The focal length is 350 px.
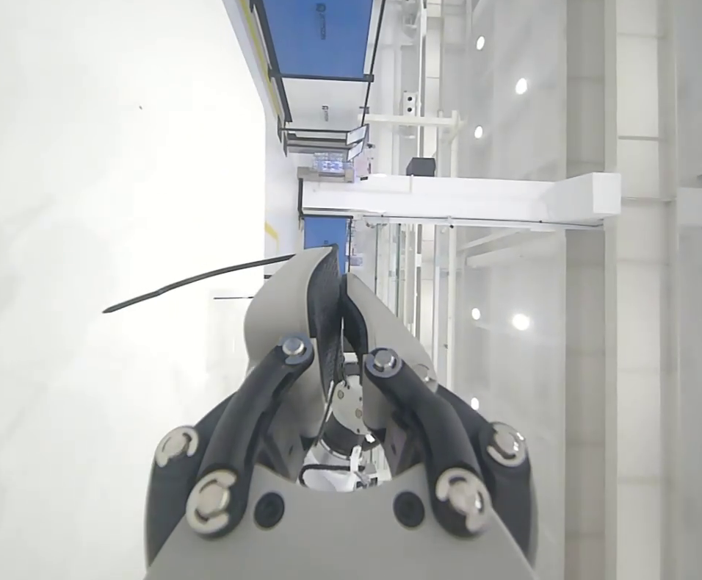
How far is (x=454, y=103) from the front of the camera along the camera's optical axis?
466.1 centimetres

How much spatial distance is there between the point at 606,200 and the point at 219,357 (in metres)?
3.36

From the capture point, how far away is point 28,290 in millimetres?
151

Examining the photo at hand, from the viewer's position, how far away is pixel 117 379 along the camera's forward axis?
0.22 metres

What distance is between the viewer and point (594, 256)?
3207mm

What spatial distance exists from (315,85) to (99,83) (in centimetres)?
319.1

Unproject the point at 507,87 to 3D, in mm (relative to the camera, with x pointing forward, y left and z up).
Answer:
(3809, -1832, 2378)

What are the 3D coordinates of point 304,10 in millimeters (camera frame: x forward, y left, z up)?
(2176, 323, 1932)

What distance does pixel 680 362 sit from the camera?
2616 millimetres

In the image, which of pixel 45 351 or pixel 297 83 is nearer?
pixel 45 351

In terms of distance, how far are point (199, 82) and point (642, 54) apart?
3.58 meters

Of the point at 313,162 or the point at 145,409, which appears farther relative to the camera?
the point at 313,162

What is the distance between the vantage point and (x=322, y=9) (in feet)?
7.13

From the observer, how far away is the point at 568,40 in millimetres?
2951

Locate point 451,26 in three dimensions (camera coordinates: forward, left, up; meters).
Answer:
(4.495, -1.414, 3.695)

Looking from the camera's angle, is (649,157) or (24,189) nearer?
(24,189)

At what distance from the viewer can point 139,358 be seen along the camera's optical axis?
0.806 feet

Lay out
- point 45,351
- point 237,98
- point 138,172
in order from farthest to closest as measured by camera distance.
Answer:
point 237,98 > point 138,172 > point 45,351

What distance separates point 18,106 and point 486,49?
5294 mm

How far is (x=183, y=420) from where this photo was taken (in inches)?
12.68

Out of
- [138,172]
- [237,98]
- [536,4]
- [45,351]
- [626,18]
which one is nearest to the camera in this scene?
[45,351]

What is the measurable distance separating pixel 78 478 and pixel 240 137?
44.1 centimetres

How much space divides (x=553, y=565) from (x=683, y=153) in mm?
3983
